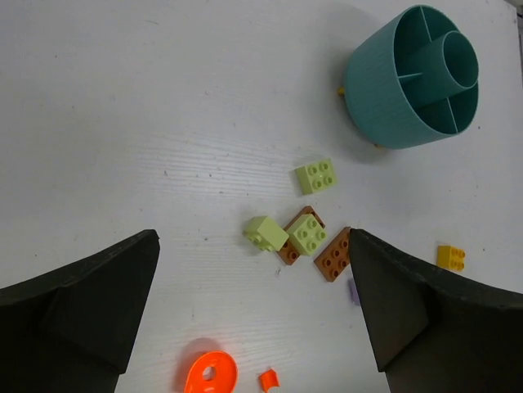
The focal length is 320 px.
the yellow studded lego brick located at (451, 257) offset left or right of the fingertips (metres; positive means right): +0.273
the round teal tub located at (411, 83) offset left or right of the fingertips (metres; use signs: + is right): +0.169
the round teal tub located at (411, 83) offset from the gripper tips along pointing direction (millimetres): 238
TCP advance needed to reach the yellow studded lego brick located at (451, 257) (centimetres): 13.9
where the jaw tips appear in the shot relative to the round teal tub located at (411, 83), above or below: below
